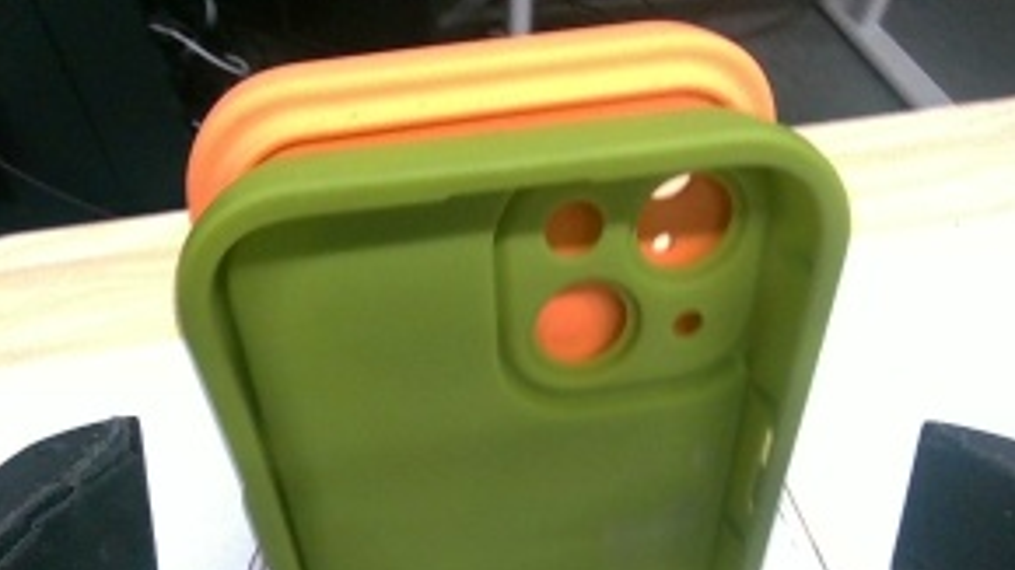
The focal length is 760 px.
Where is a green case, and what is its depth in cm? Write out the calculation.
Pixel: (502, 501)
Endpoints: (247, 496), (788, 447)
Span in the image = √((788 − 247)² + (496 − 447)²) = 543 px
Real span ≈ 7.6 cm
Depth = focal length × real span ÷ span in the image = 760 × 7.6 ÷ 543 = 10.6 cm
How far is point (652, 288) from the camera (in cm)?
9.9
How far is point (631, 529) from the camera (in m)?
0.12
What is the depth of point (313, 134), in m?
0.09
